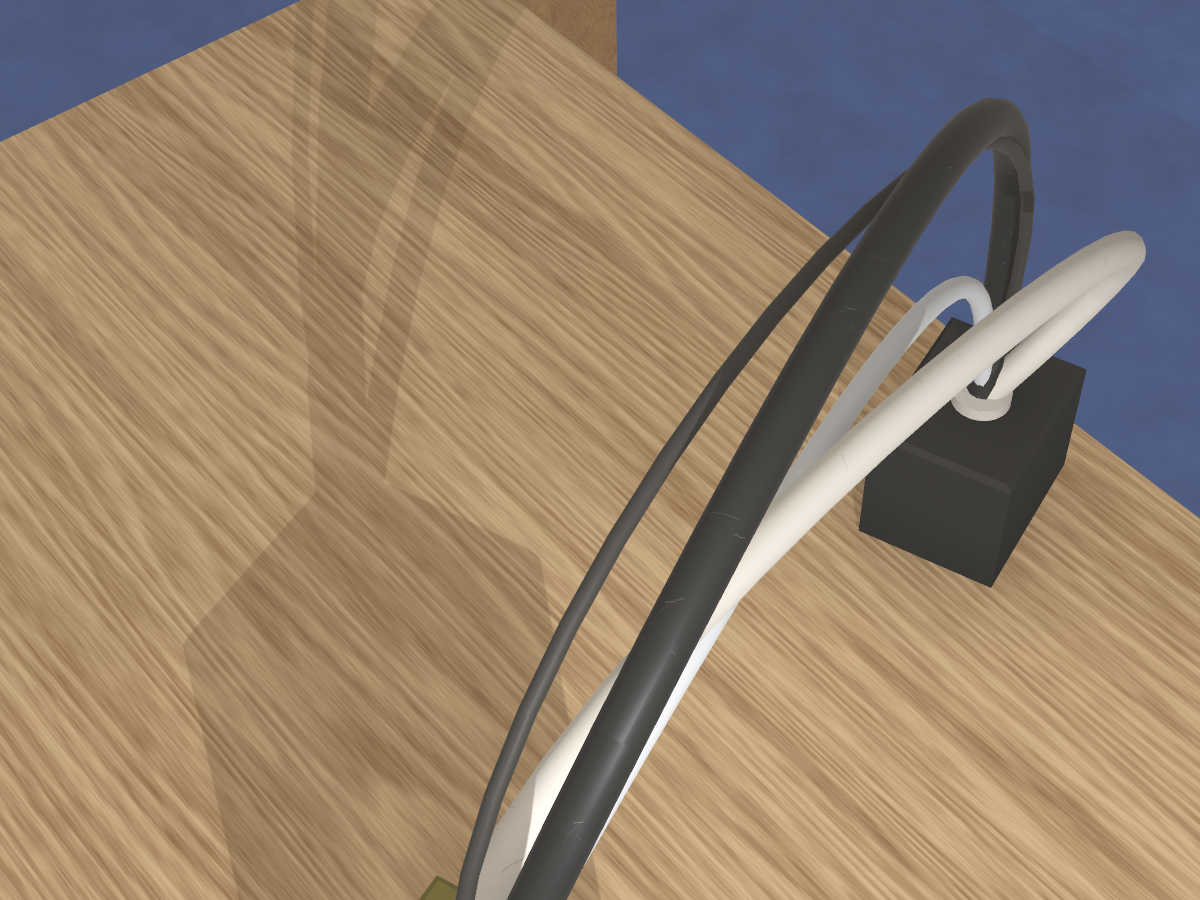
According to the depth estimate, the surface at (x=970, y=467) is 751 mm from the camera.
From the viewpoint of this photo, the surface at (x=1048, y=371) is 782 mm away.
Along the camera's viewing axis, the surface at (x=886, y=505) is 786 mm out.
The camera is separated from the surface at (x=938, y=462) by 755 mm.
